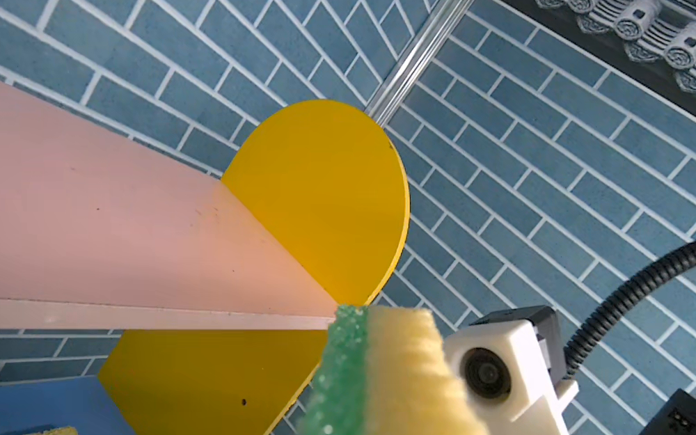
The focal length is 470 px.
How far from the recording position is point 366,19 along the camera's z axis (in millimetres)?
725

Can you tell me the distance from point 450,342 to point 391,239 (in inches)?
9.69

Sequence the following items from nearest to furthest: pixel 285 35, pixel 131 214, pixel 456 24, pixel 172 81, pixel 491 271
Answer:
pixel 131 214 < pixel 172 81 < pixel 285 35 < pixel 491 271 < pixel 456 24

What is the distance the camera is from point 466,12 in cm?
82.5

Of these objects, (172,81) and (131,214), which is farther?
(172,81)

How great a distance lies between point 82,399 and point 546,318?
508mm

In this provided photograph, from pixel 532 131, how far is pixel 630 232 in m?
0.20

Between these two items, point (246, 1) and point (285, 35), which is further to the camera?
point (285, 35)

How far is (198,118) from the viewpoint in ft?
1.99

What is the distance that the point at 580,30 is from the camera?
73.6 cm

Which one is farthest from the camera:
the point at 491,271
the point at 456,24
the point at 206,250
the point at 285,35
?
the point at 456,24

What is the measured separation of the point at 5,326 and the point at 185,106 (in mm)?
462

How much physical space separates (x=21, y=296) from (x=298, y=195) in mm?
304

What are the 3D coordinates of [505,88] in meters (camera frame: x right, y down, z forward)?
(0.247, -0.178, 0.768)

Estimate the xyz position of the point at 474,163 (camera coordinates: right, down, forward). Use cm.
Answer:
(20.2, -7.1, 76.5)

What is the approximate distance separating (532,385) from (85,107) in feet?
1.66

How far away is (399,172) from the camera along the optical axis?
41.5 cm

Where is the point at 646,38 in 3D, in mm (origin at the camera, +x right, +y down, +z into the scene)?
(414, -222, 691)

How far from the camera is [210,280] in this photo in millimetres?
272

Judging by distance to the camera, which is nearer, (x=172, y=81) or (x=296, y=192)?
(x=296, y=192)

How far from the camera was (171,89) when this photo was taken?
55.9 centimetres

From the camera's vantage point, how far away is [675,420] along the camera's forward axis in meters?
0.20

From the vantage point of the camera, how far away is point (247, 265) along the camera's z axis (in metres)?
0.34
